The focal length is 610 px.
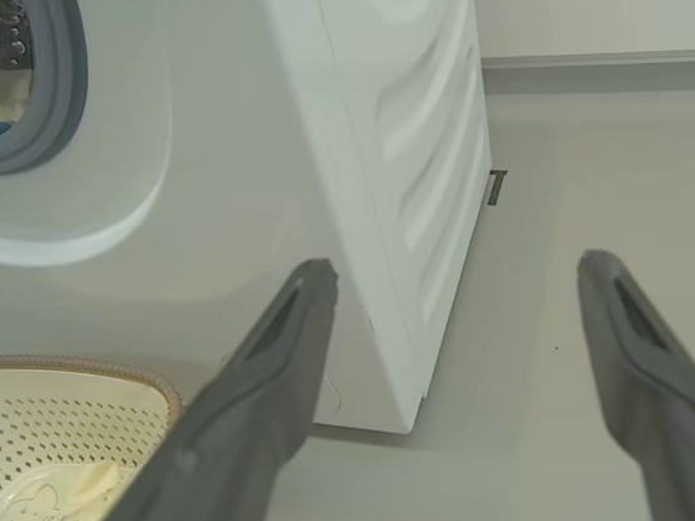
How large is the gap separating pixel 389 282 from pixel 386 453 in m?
0.193

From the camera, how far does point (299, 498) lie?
57.9 centimetres

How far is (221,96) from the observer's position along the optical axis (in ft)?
1.135

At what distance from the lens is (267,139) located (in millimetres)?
357

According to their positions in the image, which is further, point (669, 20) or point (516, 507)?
point (669, 20)

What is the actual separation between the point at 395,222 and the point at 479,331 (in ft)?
0.727

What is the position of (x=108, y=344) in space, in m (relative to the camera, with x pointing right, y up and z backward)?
(-0.205, -0.071, -0.597)

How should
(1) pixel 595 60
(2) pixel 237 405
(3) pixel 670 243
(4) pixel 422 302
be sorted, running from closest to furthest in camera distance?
(2) pixel 237 405, (4) pixel 422 302, (3) pixel 670 243, (1) pixel 595 60

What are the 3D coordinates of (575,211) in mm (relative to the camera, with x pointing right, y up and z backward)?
(284, 59, -734)

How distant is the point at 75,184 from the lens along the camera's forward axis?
47.7 centimetres

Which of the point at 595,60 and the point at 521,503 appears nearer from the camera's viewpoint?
the point at 521,503

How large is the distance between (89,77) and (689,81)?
844 mm

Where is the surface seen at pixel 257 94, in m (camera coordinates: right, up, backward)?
(-0.047, 0.089, -0.336)

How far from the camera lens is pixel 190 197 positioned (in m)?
0.416

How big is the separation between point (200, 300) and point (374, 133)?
187 millimetres

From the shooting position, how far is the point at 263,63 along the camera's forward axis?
12.62 inches

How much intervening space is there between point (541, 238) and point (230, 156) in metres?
0.457

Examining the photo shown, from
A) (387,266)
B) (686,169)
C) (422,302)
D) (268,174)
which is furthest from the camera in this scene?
(686,169)

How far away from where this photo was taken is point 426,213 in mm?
547

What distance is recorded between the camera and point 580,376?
577 mm

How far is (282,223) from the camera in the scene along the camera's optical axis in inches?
15.97

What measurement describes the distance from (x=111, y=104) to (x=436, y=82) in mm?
274

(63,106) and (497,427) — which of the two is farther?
(497,427)
